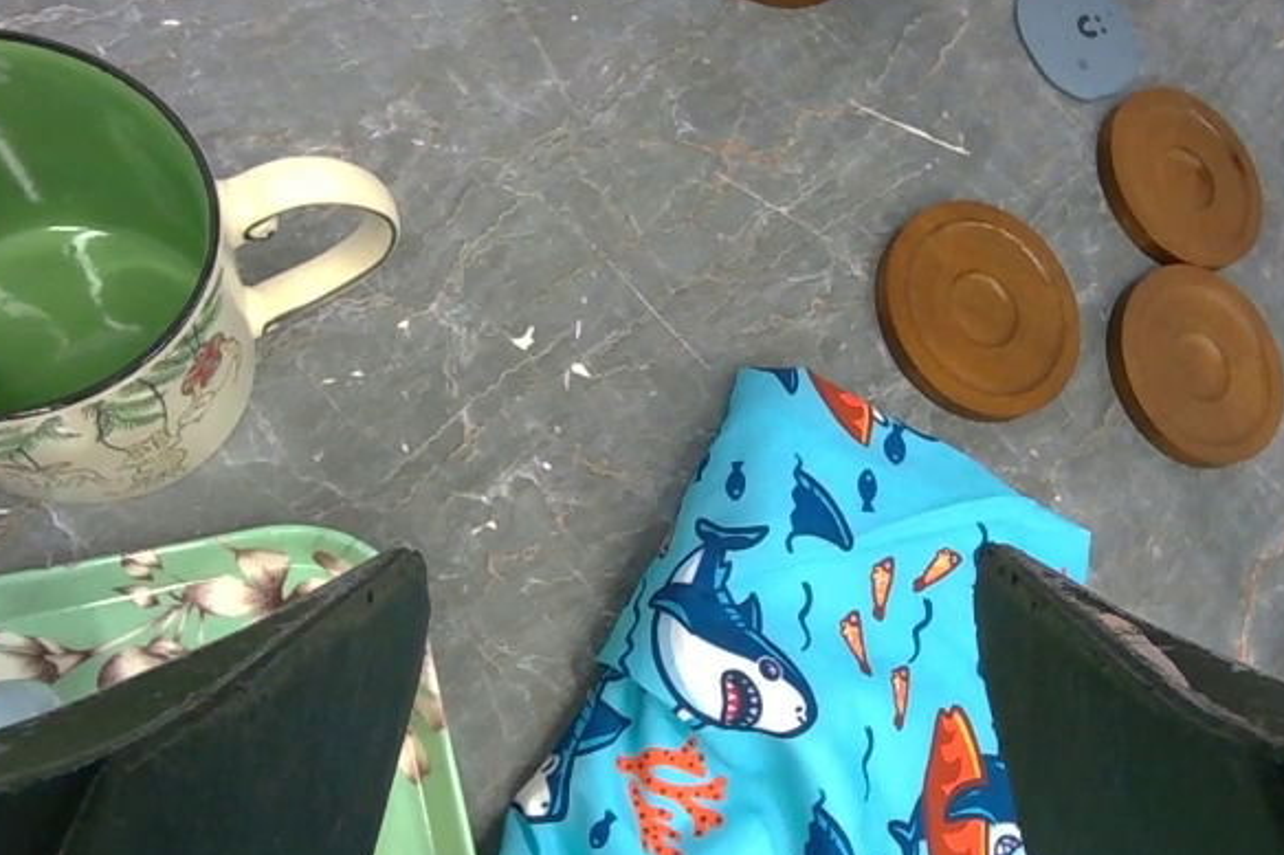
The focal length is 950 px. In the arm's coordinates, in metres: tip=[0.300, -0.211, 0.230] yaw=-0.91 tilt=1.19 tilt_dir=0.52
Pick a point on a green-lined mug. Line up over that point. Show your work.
Green-lined mug: pixel (9, 302)
Spot straight below the gripper: (502, 659)
Gap right in the image ≈ -0.167 m
Gap up in the image ≈ 0.110 m
Image right, in the arm's axes = (cos(yaw), sin(yaw)) = (cos(-0.91), sin(-0.91)) = (0.614, -0.790)
Image up, in the arm's axes = (-sin(yaw), cos(yaw)) = (0.790, 0.614)
Move = gap right × image right + gap up × image up = -0.167 × (0.614, -0.790) + 0.110 × (0.790, 0.614) = (-0.016, 0.199) m
New position = tip + move = (0.300, -0.211) + (-0.016, 0.199) = (0.284, -0.012) m
Distance to move = √((-0.016)² + 0.199²) = 0.200 m
Lined up before the move (within 0.02 m)? 0.200 ≥ 0.02, so no
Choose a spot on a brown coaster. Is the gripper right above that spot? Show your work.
Brown coaster: pixel (975, 295)
Spot straight below the gripper: (502, 659)
Gap right in the image ≈ 0.214 m
Gap up in the image ≈ 0.172 m
Image right, in the arm's axes = (cos(yaw), sin(yaw)) = (cos(-0.91), sin(-0.91)) = (0.614, -0.790)
Image up, in the arm's axes = (-sin(yaw), cos(yaw)) = (0.790, 0.614)
Move = gap right × image right + gap up × image up = 0.214 × (0.614, -0.790) + 0.172 × (0.790, 0.614) = (0.267, -0.063) m
New position = tip + move = (0.300, -0.211) + (0.267, -0.063) = (0.567, -0.274) m
Distance to move = √(0.267² + (-0.063)²) = 0.274 m
Lined up (within 0.02 m)? 0.274 ≥ 0.02, so no
